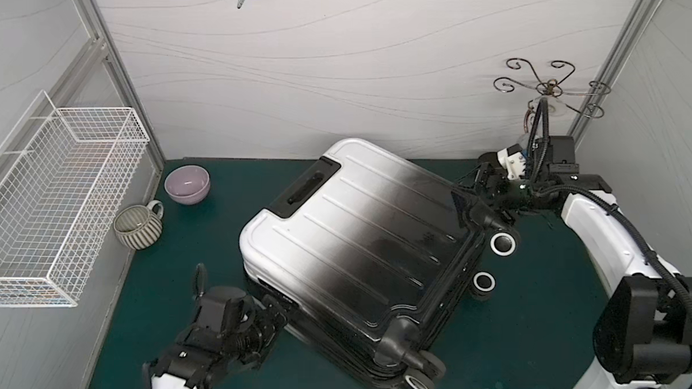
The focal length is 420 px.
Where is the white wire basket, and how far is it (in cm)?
(29, 227), 69.6 cm
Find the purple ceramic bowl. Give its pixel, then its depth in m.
(187, 184), 1.142 m
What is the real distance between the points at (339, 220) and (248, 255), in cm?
18.7
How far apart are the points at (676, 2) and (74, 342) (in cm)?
142.3
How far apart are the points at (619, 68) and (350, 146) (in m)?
0.678
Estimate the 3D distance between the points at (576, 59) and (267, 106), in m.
0.774
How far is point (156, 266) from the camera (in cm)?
103.9
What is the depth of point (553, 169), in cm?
70.7
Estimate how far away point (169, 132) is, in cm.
115.0
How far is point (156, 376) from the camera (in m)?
0.560
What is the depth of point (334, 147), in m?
0.956
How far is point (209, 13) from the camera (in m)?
0.921
